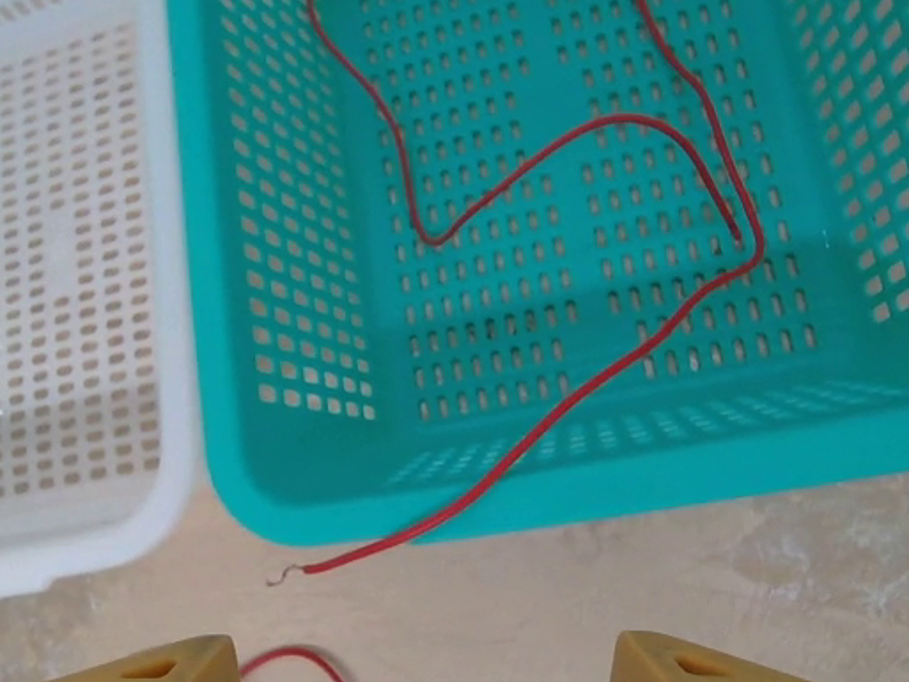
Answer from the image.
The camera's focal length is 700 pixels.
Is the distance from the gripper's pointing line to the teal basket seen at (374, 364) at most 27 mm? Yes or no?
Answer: no
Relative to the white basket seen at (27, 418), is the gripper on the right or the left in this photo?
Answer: right
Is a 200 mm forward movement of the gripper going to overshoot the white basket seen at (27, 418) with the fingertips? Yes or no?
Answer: no
